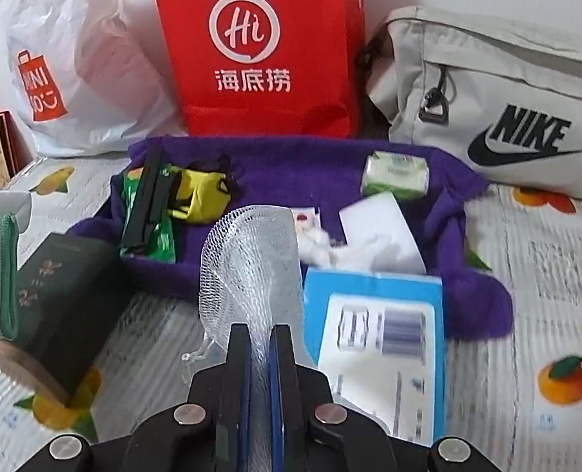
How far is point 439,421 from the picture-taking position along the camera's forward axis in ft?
0.57

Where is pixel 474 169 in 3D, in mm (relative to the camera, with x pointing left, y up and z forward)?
(-204, 73, 404)

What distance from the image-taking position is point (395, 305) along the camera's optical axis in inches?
8.90

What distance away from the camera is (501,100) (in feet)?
1.16

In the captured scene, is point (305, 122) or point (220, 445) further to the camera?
point (305, 122)

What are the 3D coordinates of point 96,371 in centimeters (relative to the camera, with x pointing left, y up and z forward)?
(14.8, -10.5, 26.6)

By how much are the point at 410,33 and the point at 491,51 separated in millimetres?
90

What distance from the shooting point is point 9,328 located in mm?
171

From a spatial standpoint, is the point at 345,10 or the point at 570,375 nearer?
the point at 570,375

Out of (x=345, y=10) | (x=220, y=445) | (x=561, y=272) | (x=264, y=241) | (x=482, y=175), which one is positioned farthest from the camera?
(x=482, y=175)

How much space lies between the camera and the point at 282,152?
1.435 ft

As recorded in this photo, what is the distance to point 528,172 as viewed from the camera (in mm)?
381

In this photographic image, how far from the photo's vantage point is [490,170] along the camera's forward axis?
396mm

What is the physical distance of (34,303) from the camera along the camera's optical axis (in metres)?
0.24

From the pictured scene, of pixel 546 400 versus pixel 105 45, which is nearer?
pixel 546 400

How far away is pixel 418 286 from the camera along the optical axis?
23.6 centimetres

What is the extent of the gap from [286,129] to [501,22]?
0.951 feet

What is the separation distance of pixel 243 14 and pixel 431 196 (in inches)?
10.84

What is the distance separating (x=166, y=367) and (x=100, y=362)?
0.06 meters

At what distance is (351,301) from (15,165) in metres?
0.91

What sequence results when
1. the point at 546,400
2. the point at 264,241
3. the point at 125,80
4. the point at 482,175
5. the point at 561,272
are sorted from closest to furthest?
1. the point at 264,241
2. the point at 546,400
3. the point at 561,272
4. the point at 482,175
5. the point at 125,80

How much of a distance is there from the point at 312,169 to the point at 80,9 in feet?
1.10

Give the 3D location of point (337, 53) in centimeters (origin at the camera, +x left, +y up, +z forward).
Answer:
(-5.2, 19.5, 39.2)
